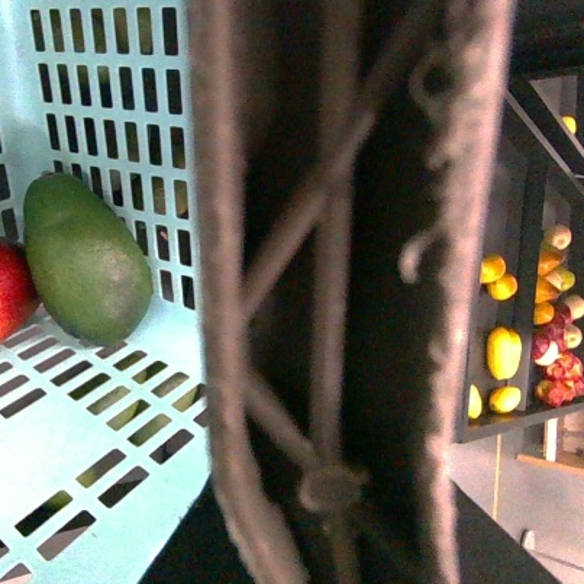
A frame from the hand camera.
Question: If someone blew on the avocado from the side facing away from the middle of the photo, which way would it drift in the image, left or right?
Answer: Right

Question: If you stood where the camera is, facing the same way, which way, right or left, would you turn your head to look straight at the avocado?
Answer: Left

